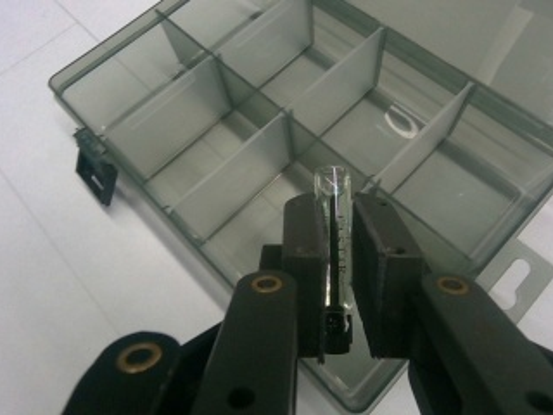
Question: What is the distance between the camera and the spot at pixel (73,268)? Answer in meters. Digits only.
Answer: 0.190

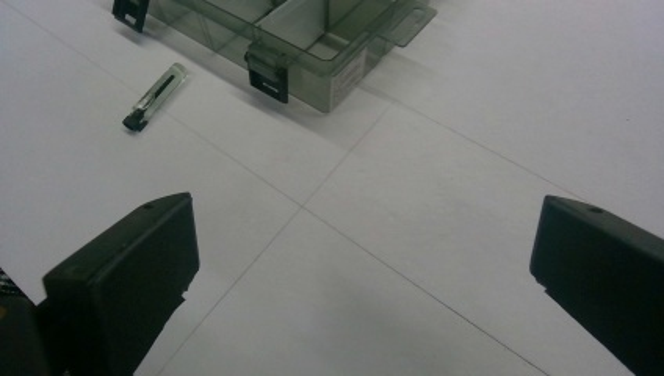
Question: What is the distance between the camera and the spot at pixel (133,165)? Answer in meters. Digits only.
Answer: 0.187

